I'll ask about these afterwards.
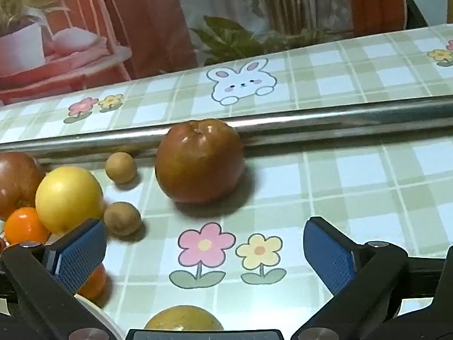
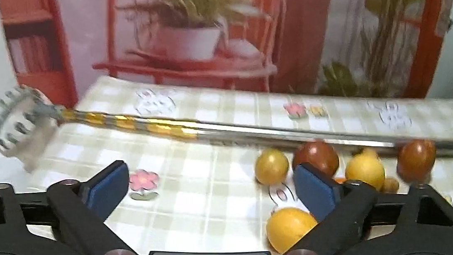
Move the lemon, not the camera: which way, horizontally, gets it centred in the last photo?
Left.

